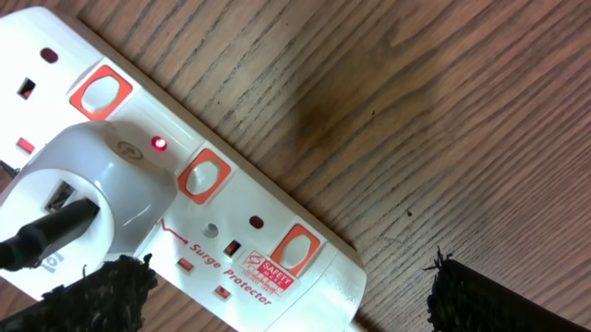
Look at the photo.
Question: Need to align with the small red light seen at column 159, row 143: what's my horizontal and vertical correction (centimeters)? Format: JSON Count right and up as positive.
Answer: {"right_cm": -5.8, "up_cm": 2.6}

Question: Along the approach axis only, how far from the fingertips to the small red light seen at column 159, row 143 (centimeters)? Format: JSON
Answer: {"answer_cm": 5.0}

